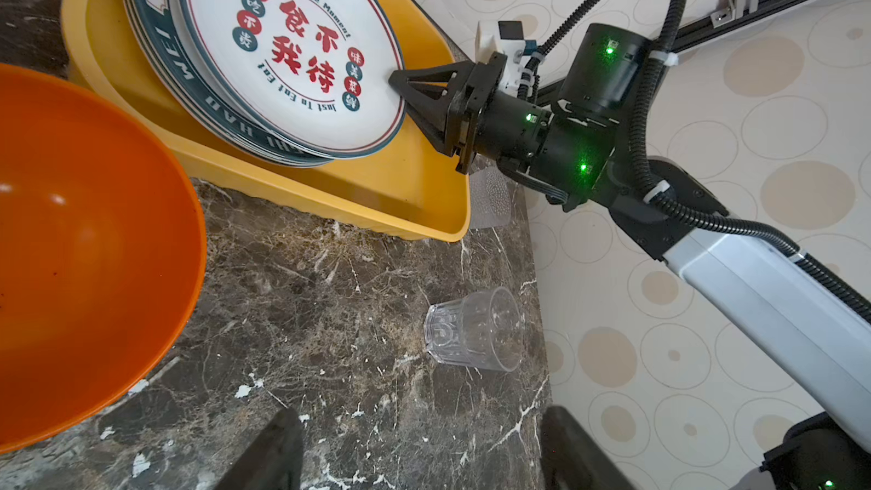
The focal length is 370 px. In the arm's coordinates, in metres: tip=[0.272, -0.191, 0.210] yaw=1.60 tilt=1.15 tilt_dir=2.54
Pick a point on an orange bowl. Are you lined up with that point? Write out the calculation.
Orange bowl: at (54, 227)
Where the gripper would land if lowered vertically: (126, 403)
Error right in the image ≈ -0.058 m
Error up in the image ≈ 0.070 m
Image right, in the arm's axes = (cos(yaw), sin(yaw)) = (cos(1.60), sin(1.60)) = (-0.029, 1.000)
Image up, in the arm's axes = (-sin(yaw), cos(yaw)) = (-1.000, -0.029)
Move = error right * image right + error up * image up = -0.058 * (-0.029, 1.000) + 0.070 * (-1.000, -0.029) = (-0.068, -0.060) m
Goal = tip + move = (0.272, -0.191) + (-0.068, -0.060) = (0.204, -0.251) m
Length of the move = sqrt((-0.068)^2 + (-0.060)^2) = 0.091 m
Lined up (within 0.02 m)? 0.091 >= 0.02, so no
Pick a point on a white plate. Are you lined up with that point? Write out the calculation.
White plate: at (291, 35)
Where the gripper would land if lowered vertically: (126, 403)
Error right in the image ≈ 0.039 m
Error up in the image ≈ 0.255 m
Image right, in the arm's axes = (cos(yaw), sin(yaw)) = (cos(1.60), sin(1.60)) = (-0.029, 1.000)
Image up, in the arm's axes = (-sin(yaw), cos(yaw)) = (-1.000, -0.029)
Move = error right * image right + error up * image up = 0.039 * (-0.029, 1.000) + 0.255 * (-1.000, -0.029) = (-0.256, 0.032) m
Goal = tip + move = (0.272, -0.191) + (-0.256, 0.032) = (0.016, -0.159) m
Length of the move = sqrt((-0.256)^2 + 0.032^2) = 0.258 m
Lined up (within 0.02 m)? 0.258 >= 0.02, so no
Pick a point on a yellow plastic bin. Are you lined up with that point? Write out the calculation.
Yellow plastic bin: at (401, 193)
Where the gripper would land if lowered vertically: (126, 403)
Error right in the image ≈ 0.224 m
Error up in the image ≈ 0.200 m
Image right, in the arm's axes = (cos(yaw), sin(yaw)) = (cos(1.60), sin(1.60)) = (-0.029, 1.000)
Image up, in the arm's axes = (-sin(yaw), cos(yaw)) = (-1.000, -0.029)
Move = error right * image right + error up * image up = 0.224 * (-0.029, 1.000) + 0.200 * (-1.000, -0.029) = (-0.206, 0.218) m
Goal = tip + move = (0.272, -0.191) + (-0.206, 0.218) = (0.066, 0.027) m
Length of the move = sqrt((-0.206)^2 + 0.218^2) = 0.300 m
Lined up (within 0.02 m)? 0.300 >= 0.02, so no
